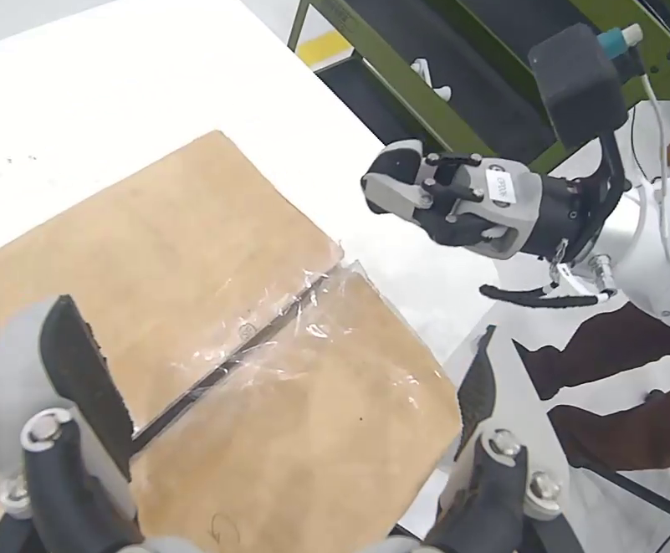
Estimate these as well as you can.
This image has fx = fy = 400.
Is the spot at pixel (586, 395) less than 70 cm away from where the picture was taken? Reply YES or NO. NO
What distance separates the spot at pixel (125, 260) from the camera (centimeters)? 20.3 cm
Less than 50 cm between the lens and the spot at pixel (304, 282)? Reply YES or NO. YES
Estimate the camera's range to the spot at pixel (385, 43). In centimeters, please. 89.4 cm
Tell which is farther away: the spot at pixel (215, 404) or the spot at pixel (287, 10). the spot at pixel (287, 10)
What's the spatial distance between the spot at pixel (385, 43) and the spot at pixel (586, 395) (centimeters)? 119.1 cm
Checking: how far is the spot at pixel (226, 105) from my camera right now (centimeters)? 48.3 cm
